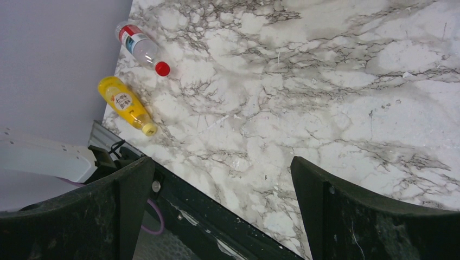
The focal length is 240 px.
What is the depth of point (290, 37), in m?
0.413
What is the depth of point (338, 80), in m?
0.364
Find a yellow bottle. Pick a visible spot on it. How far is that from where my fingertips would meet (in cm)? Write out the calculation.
Where the fingertips would meet: pixel (220, 160), depth ≈ 14.9 cm
Yellow bottle: pixel (122, 99), depth ≈ 59.5 cm
Forward = object depth − fingertip depth = 59.5 − 14.9 = 44.6 cm
Right of the fingertips ≈ -27.2 cm
Down from the fingertips ≈ -9.9 cm
Distance = √(forward² + right² + down²) = √(44.6² + (-27.2)² + (-9.9)²) = 53.2 cm
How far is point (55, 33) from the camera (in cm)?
62.0
